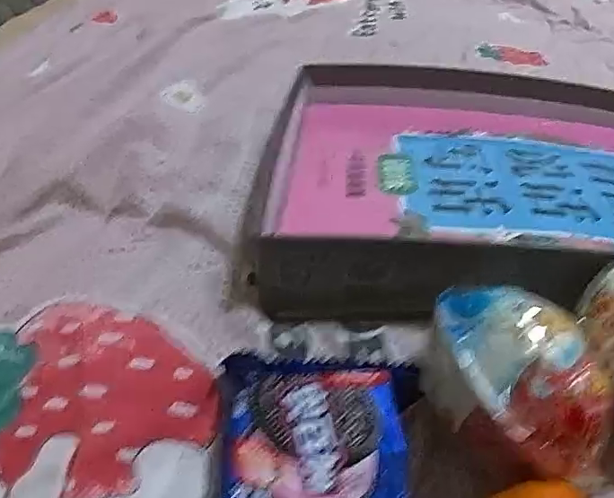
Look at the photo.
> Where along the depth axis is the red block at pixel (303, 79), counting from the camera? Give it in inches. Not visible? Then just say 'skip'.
skip
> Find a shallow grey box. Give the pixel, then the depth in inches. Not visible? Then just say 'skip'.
(330, 283), 8.2 inches
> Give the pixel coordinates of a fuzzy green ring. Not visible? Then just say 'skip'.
skip
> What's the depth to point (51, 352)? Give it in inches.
7.8 inches
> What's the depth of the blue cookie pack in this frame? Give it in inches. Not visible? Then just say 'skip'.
5.7 inches
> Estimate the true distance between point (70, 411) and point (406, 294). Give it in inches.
5.2 inches
